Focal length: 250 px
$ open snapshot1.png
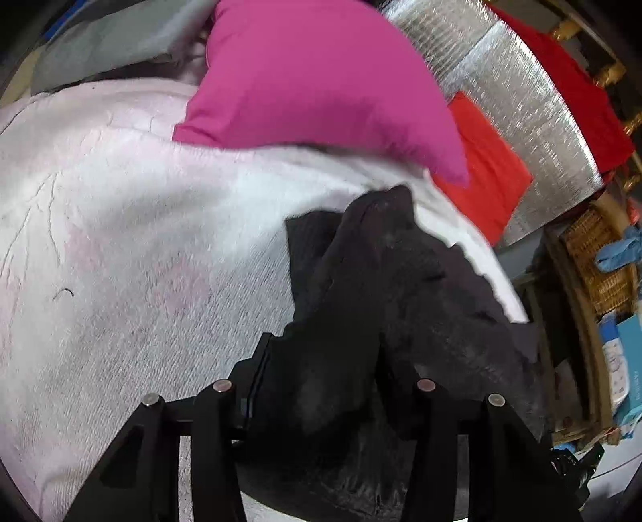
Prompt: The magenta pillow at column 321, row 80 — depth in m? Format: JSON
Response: {"result_m": 0.182}

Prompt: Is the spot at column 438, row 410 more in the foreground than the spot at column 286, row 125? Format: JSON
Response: {"result": true}

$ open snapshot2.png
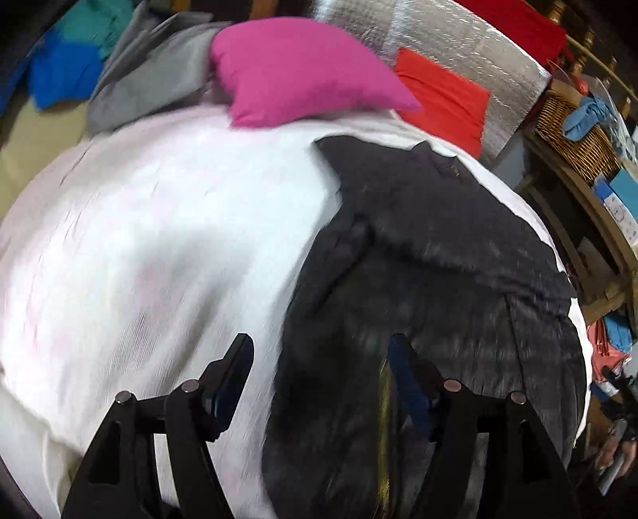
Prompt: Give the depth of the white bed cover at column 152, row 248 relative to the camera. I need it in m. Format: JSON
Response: {"result_m": 0.183}

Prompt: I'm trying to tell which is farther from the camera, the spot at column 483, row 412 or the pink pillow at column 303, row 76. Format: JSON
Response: {"result": "pink pillow at column 303, row 76"}

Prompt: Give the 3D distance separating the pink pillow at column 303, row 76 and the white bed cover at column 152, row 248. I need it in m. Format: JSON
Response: {"result_m": 0.343}

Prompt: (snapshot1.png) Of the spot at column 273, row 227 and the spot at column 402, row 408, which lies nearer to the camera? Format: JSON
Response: {"result": "spot at column 402, row 408"}

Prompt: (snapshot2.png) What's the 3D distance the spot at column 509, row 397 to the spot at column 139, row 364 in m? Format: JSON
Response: {"result_m": 0.214}

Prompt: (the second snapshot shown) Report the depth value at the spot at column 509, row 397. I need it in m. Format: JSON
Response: {"result_m": 0.061}

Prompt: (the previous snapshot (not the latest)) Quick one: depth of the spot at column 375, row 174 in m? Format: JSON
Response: {"result_m": 0.333}

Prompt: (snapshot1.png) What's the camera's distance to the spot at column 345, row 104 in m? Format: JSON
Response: {"result_m": 0.199}

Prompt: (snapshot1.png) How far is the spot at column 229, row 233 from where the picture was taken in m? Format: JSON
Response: {"result_m": 0.160}

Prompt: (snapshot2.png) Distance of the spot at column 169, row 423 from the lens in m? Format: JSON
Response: {"result_m": 0.052}

